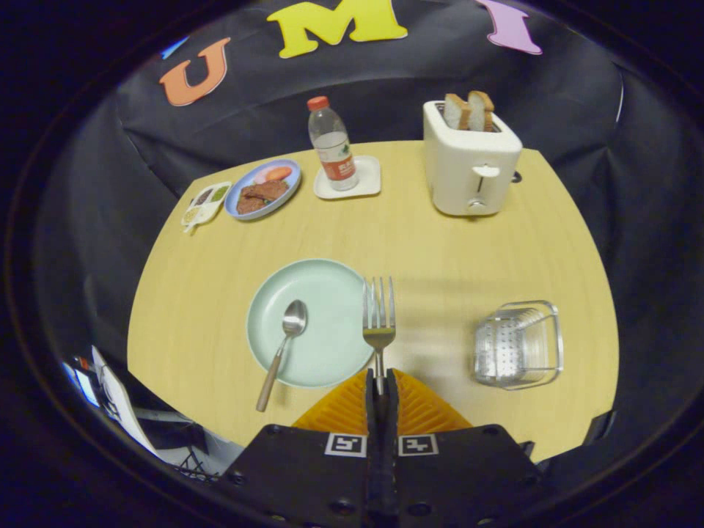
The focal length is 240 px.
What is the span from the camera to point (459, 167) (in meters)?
0.27

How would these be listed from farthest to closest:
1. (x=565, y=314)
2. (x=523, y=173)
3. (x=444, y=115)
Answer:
(x=523, y=173) > (x=444, y=115) > (x=565, y=314)

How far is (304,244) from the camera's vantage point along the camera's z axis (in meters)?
0.42

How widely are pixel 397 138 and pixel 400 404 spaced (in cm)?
74.1

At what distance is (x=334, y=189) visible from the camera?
0.47 m

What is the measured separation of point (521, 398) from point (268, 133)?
95.3 cm

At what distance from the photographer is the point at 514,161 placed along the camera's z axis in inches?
9.35

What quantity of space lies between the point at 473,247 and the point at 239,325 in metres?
0.42

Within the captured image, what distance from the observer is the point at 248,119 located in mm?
559

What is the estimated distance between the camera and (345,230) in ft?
1.38

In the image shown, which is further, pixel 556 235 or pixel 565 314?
pixel 556 235

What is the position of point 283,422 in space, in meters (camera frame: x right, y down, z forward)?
(-0.116, 0.270, 0.265)

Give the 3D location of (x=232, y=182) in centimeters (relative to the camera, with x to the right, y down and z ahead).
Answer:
(-36.0, -27.0, 59.4)

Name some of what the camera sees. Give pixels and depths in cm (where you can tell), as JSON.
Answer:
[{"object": "wooden counter", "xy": [438, 249], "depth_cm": 35.9}, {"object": "small divided dish", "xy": [206, 203], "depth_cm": 55.7}, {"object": "wire cutlery holder", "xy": [518, 343]}, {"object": "white toaster", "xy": [471, 165], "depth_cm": 26.0}, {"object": "spoon", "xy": [282, 348], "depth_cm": 30.5}, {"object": "fork", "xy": [378, 314]}]

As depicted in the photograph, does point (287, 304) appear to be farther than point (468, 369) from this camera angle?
Yes

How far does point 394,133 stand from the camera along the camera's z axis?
59.8 cm

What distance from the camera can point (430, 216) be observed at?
1.296ft

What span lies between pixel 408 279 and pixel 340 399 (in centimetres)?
26.7
